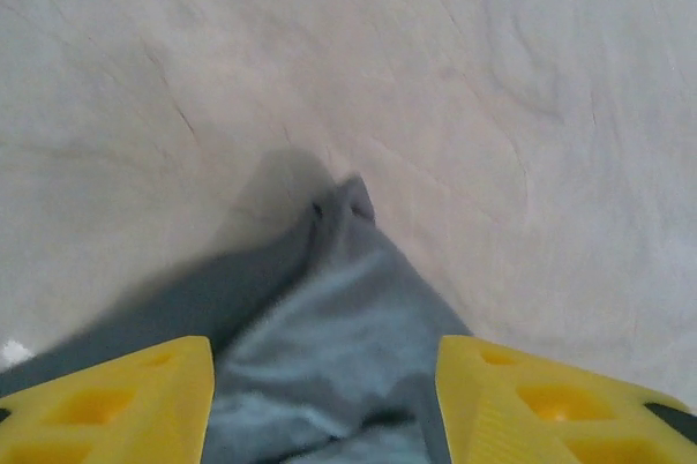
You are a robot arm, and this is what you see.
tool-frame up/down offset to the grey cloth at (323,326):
0.056m down
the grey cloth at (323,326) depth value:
0.181m
